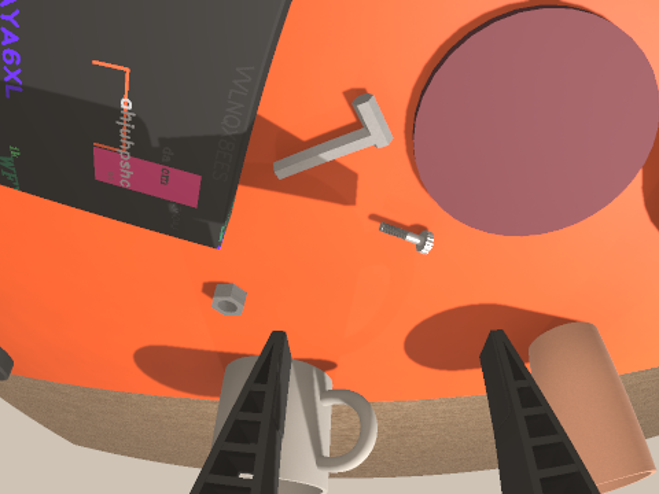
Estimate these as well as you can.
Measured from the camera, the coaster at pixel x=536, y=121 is 121 millimeters away.
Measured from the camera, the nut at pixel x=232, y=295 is 197 millimeters away.
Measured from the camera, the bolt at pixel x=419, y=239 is 162 millimeters away.
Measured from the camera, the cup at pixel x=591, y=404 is 173 millimeters away.
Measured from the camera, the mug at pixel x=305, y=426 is 230 millimeters away.
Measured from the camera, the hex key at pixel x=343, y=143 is 132 millimeters away.
